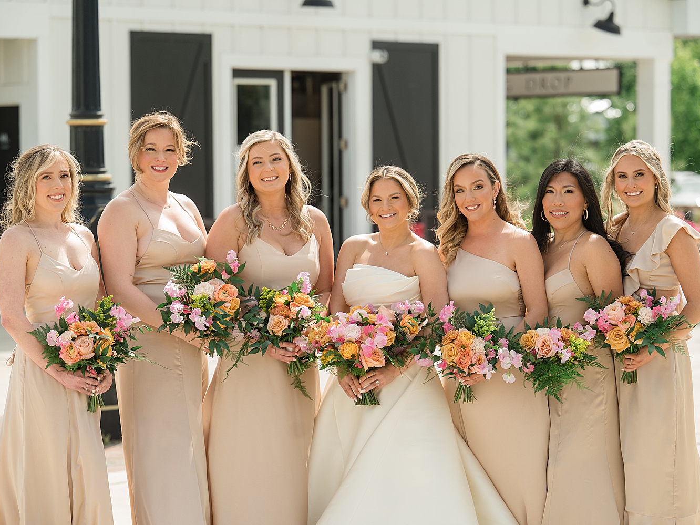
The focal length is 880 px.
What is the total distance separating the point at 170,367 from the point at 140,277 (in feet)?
1.61

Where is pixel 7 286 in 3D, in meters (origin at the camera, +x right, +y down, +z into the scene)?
(-1.58, 0.11, 4.11)

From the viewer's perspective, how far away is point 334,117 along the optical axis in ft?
45.7

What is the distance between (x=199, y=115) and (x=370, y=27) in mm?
2987

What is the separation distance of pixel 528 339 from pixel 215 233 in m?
1.76

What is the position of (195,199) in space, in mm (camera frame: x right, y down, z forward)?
(-2163, -884, 12436)

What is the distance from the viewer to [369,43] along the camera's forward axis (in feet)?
44.1

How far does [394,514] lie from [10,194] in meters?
2.49

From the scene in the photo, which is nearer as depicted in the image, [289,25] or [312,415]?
[312,415]

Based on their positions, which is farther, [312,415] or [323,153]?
[323,153]

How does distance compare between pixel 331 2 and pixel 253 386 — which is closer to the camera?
pixel 253 386

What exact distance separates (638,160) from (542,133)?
47.2 metres

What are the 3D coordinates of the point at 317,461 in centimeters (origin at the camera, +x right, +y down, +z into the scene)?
(-18, 108, 481)

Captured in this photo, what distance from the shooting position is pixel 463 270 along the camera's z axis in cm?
479

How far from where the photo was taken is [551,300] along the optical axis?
4702mm

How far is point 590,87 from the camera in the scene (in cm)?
1532

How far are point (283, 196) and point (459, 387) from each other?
1415 mm

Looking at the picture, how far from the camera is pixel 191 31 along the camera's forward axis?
40.5 ft

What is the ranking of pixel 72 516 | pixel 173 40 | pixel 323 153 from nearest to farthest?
pixel 72 516
pixel 173 40
pixel 323 153

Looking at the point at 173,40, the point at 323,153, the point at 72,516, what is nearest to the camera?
the point at 72,516

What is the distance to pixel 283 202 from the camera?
491cm

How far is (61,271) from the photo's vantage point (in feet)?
13.8

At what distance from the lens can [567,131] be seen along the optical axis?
168ft
